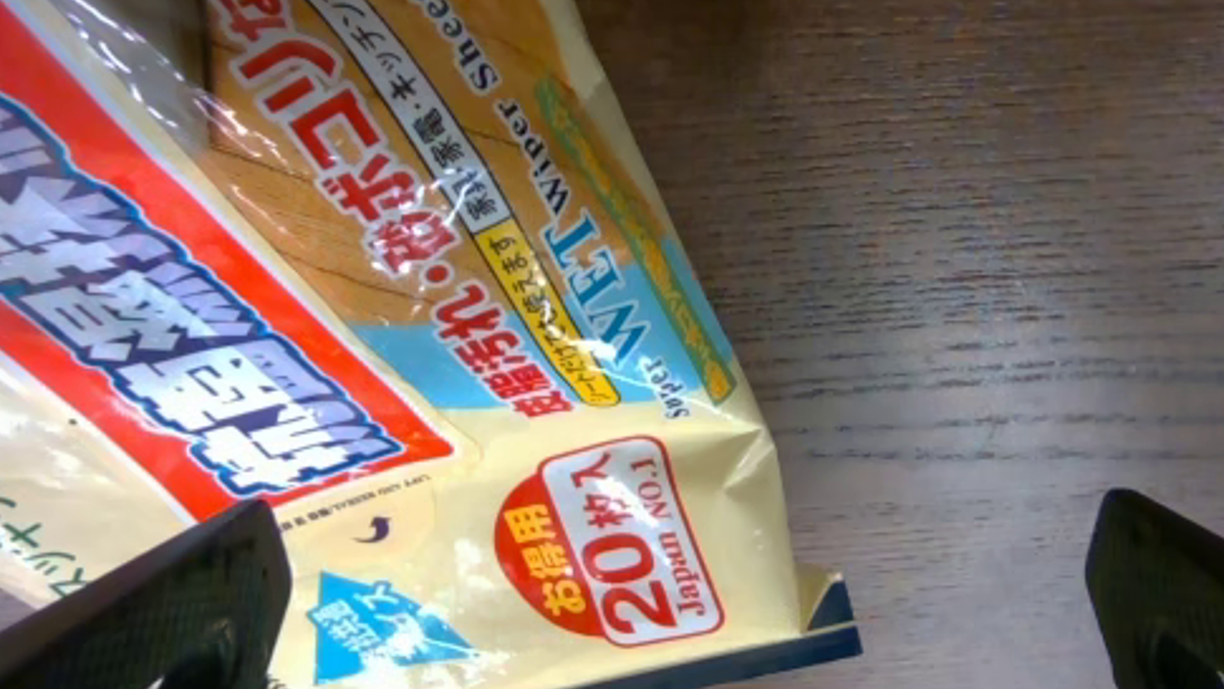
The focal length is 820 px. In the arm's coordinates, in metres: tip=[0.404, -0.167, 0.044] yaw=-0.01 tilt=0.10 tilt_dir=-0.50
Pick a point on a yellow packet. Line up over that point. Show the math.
Yellow packet: pixel (291, 276)
Spot straight below the gripper: (670, 397)
Error right in the picture: about -0.043 m
Error up in the picture: about 0.028 m
Picture right, in the arm's axes = (cos(yaw), sin(yaw)) = (cos(-0.01), sin(-0.01)) = (1.000, -0.010)
Picture up, in the arm's axes = (-sin(yaw), cos(yaw)) = (0.010, 1.000)
Move = error right * picture right + error up * picture up = -0.043 * (1.000, -0.010) + 0.028 * (0.010, 1.000) = (-0.043, 0.028) m
Target = tip + move = (0.404, -0.167) + (-0.043, 0.028) = (0.361, -0.139) m
Length of the move = sqrt((-0.043)^2 + 0.028^2) = 0.051 m
Already lined up (within 0.02 m)? 0.051 >= 0.02, so no
